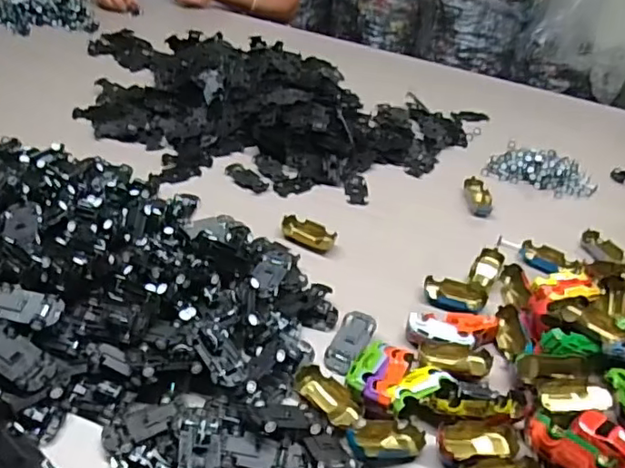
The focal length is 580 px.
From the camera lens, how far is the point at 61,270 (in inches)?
19.55

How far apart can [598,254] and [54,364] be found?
1.960 ft

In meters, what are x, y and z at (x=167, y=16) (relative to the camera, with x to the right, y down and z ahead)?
(-0.294, -0.441, 1.165)

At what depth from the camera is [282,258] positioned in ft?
1.91

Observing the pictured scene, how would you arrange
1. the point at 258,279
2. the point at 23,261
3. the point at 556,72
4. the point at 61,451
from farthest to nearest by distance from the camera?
the point at 556,72, the point at 258,279, the point at 23,261, the point at 61,451

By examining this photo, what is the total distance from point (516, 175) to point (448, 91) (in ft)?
0.96

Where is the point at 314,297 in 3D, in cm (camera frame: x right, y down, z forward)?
(0.2, 6.3, 56.2)

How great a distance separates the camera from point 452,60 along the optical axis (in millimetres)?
2221

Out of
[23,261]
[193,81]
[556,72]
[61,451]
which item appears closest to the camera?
[61,451]

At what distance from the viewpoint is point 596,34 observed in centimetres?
220.2

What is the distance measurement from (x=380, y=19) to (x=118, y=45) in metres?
1.51

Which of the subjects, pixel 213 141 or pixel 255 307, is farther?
pixel 213 141

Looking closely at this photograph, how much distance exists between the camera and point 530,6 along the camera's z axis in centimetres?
211.1

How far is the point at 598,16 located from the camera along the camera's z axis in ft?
7.15

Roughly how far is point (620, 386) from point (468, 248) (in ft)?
0.73

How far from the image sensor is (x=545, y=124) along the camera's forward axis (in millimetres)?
948

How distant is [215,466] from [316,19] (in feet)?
7.70

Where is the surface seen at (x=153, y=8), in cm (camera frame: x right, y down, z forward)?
(-33.3, -47.1, 119.9)

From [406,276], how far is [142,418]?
0.31 meters

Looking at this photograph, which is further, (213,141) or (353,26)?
(353,26)

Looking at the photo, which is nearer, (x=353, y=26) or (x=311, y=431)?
(x=311, y=431)

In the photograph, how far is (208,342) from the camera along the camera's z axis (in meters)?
0.47

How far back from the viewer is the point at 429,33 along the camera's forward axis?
7.412 feet
